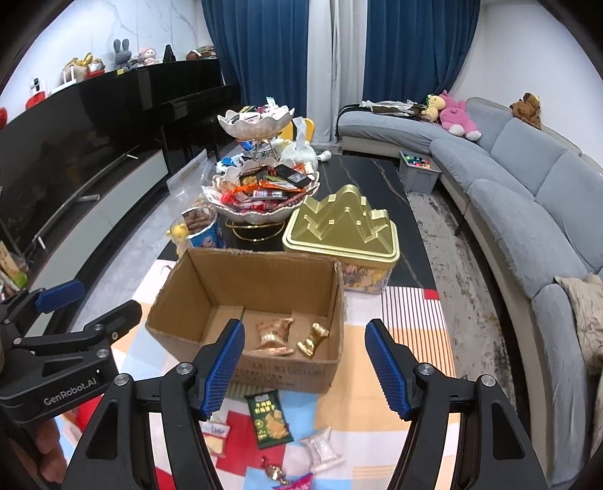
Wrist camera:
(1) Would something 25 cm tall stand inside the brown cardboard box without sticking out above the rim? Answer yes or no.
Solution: No.
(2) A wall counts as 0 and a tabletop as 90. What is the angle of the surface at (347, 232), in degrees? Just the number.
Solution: 20
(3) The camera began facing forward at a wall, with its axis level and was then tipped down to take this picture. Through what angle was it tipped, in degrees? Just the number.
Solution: 42
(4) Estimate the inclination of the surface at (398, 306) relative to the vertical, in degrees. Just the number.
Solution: 90
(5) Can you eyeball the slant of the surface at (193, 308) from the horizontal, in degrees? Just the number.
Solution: 89
